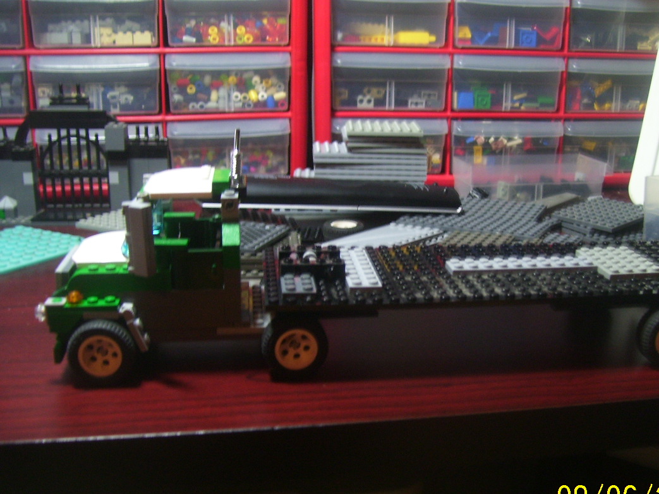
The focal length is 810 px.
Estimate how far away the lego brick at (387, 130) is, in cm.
70.3
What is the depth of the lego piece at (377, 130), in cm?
70.3
